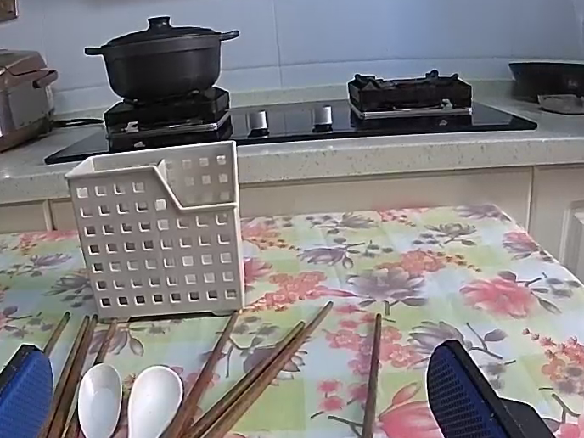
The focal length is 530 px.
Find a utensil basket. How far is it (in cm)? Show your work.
Position in the image: (160, 232)
Edge pixels: (79, 235), (239, 226)
Apparent span = √((239 − 79)² + (235 − 226)²) = 160 px
Actual span ≈ 14.5 cm
Distance from the camera = focal length × actual span / apparent span = 530 × 14.5 / 160 = 48.0 cm
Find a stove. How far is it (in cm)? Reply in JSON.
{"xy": [405, 105], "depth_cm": 89.4}
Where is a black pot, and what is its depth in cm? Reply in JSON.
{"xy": [154, 64], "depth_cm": 90.3}
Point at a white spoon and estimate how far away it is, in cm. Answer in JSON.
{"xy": [154, 396], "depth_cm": 34.8}
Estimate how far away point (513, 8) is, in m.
1.14
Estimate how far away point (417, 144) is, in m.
0.69
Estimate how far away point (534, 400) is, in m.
0.31
